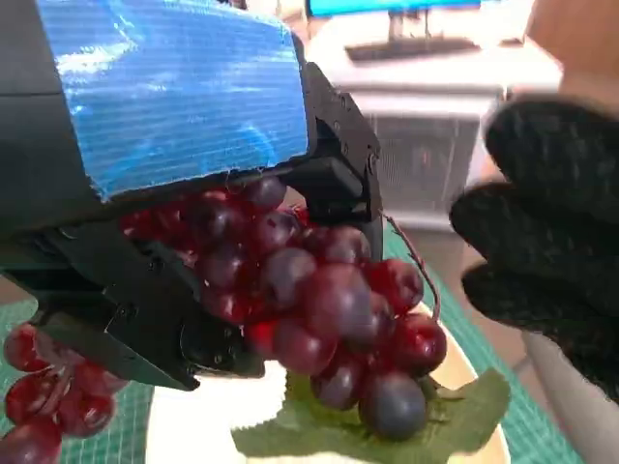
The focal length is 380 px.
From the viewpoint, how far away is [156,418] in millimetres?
242

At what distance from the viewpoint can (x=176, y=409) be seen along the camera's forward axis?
0.258m

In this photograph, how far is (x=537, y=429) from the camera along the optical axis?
0.293m

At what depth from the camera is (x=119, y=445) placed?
296 mm

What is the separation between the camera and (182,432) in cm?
25.2

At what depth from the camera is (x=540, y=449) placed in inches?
11.06
